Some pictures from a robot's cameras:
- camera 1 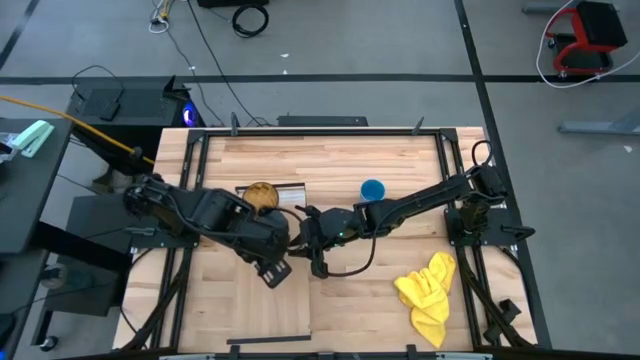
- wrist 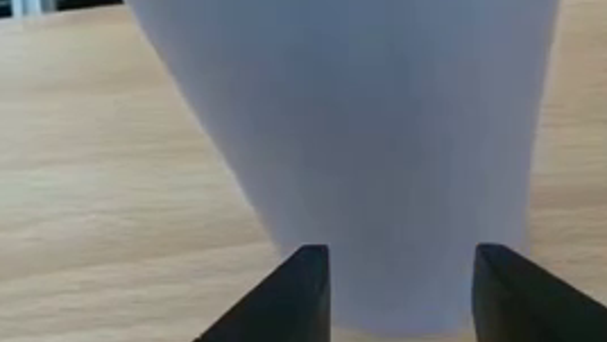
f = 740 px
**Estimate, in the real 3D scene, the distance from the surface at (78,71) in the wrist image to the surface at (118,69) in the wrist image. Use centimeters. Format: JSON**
{"estimate_cm": 1.5}

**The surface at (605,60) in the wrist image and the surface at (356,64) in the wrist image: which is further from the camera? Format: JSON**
{"estimate": "surface at (605,60) in the wrist image"}

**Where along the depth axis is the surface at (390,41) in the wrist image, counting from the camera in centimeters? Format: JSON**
{"estimate_cm": 9.7}

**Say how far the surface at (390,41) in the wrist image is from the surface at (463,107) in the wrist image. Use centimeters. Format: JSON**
{"estimate_cm": 2.0}

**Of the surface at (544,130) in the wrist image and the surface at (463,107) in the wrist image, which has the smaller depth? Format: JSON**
{"estimate": "surface at (463,107) in the wrist image"}

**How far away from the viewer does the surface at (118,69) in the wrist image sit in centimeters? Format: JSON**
{"estimate_cm": 24.8}

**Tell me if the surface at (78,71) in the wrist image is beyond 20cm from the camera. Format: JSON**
{"estimate": true}

